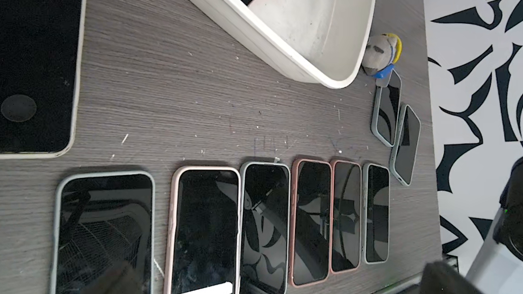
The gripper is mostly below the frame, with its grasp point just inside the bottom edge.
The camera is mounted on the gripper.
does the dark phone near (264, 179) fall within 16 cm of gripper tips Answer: no
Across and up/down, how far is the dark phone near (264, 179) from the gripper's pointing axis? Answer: left 1.0 cm; down 14.6 cm
